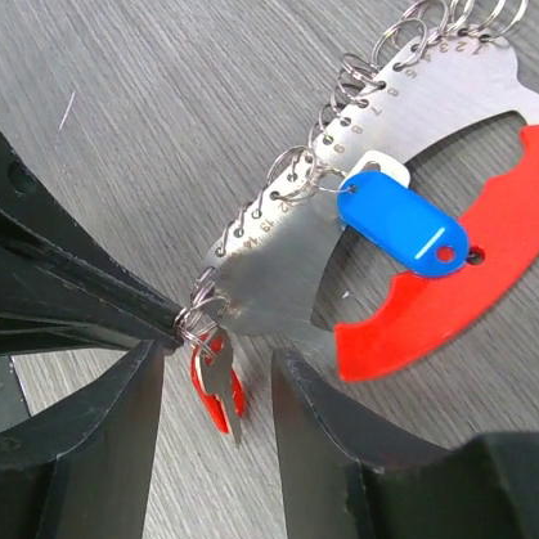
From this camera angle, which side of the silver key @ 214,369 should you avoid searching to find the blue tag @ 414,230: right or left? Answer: left
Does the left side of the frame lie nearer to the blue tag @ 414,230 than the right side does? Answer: no
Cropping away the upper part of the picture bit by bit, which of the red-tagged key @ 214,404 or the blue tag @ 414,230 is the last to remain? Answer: the red-tagged key
